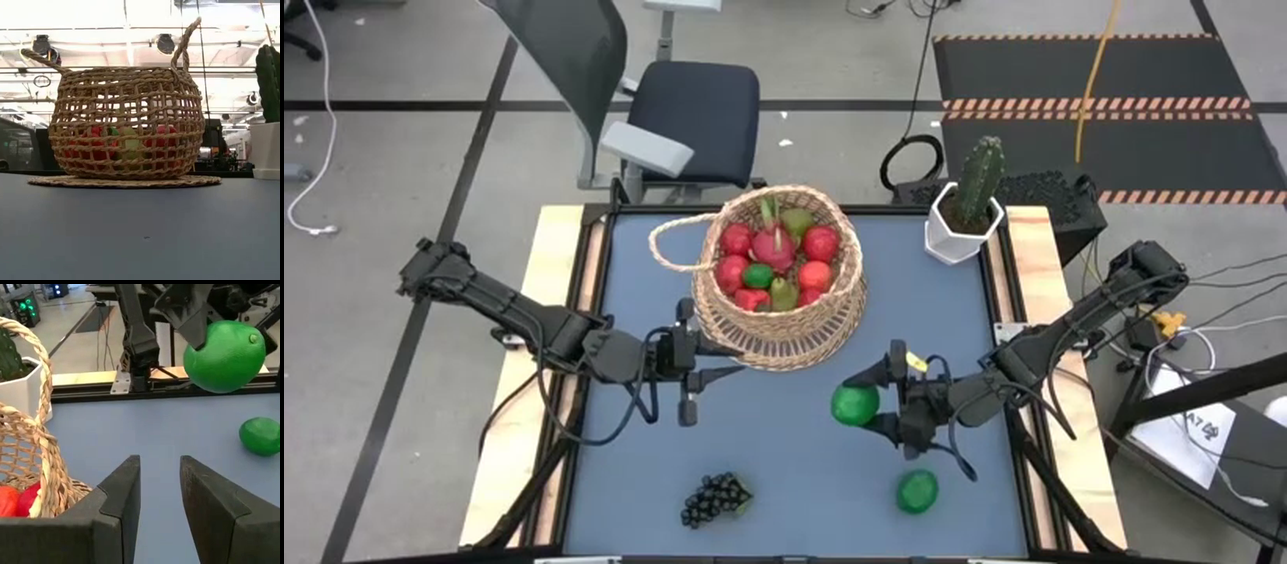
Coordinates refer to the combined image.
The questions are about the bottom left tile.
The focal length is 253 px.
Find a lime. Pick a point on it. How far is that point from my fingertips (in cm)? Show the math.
Where the fingertips would meet: at (160, 470), depth ≈ 11.0 cm
Lime: at (225, 355), depth ≈ 20.6 cm
Forward = object depth − fingertip depth = 20.6 − 11.0 = 9.6 cm
Right of the fingertips ≈ 6.2 cm
Down from the fingertips ≈ -7.7 cm
Distance = √(forward² + right² + down²) = √(9.6² + 6.2² + (-7.7)²) = 13.8 cm
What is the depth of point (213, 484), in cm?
7.7
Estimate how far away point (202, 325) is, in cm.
21.9
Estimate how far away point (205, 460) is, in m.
0.478
